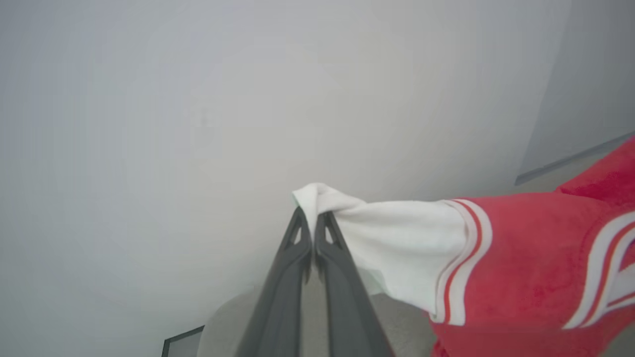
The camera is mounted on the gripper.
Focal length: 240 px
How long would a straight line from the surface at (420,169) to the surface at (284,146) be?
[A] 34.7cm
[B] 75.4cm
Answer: [A] 34.7cm
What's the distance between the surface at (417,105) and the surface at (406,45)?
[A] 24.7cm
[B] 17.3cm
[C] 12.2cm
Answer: [C] 12.2cm
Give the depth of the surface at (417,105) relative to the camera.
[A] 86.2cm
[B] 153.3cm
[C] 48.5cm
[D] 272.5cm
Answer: [C] 48.5cm
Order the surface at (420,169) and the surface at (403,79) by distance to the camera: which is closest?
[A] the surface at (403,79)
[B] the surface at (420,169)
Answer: [A] the surface at (403,79)
